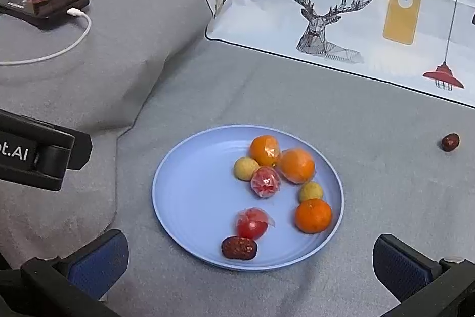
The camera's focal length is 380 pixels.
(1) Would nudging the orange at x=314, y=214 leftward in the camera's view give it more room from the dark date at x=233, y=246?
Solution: no
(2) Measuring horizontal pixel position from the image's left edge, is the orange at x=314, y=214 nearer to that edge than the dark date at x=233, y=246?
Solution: no
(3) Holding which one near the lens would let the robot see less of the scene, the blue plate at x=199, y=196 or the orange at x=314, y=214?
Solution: the blue plate
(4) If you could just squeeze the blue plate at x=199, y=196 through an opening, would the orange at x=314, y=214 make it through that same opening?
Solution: yes
